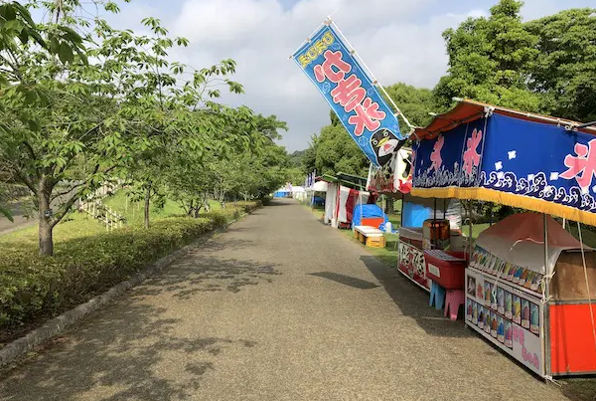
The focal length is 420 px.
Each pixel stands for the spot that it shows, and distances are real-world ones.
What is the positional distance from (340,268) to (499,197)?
6789 millimetres

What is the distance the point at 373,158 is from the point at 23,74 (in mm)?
5764

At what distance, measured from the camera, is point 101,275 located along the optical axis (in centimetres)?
719

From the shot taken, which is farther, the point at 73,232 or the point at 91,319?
the point at 73,232

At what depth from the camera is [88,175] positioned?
6667mm

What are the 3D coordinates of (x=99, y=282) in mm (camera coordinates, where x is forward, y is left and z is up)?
(7126, 3340, -1373)

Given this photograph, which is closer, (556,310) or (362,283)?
(556,310)

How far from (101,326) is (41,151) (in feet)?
10.1

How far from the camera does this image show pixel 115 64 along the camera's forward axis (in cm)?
700

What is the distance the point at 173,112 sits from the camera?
606cm

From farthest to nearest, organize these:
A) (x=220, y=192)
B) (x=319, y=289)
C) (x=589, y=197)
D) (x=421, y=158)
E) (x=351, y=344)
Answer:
(x=220, y=192) > (x=319, y=289) > (x=421, y=158) > (x=351, y=344) > (x=589, y=197)

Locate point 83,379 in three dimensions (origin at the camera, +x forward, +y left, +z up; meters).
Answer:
(4.10, 2.08, -1.74)

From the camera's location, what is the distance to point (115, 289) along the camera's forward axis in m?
7.39

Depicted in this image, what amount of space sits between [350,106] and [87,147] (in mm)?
4408

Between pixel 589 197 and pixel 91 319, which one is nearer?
pixel 589 197

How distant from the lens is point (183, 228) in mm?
13469

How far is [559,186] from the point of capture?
408 cm

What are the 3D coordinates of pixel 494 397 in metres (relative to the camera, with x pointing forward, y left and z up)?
(3.90, -1.81, -1.81)

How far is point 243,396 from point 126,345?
1.97m

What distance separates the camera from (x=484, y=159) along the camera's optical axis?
14.4ft

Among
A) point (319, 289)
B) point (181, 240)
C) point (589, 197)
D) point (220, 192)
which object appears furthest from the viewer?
point (220, 192)

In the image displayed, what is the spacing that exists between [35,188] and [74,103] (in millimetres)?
2255

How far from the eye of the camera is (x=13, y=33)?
2467 millimetres
